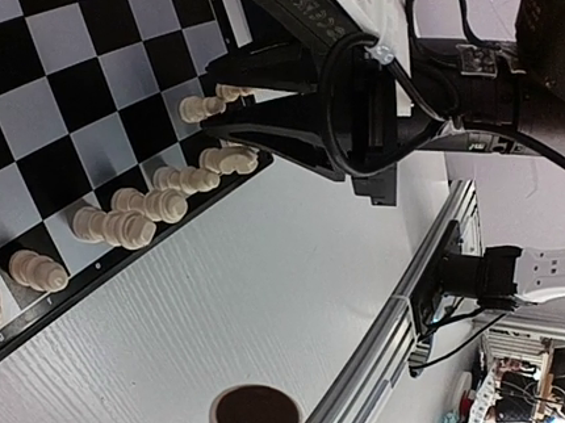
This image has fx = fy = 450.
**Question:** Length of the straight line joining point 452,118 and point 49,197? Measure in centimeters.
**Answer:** roughly 19.4 centimeters

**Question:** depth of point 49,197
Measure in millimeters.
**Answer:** It's about 194 millimeters away.

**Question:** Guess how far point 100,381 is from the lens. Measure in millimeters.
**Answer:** Looks like 232 millimeters.

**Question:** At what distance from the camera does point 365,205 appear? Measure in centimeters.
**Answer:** About 47.2 centimeters from the camera.

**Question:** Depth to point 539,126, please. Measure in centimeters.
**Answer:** The camera is 18.6 centimeters from point 539,126.

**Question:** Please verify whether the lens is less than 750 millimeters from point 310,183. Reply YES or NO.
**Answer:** YES

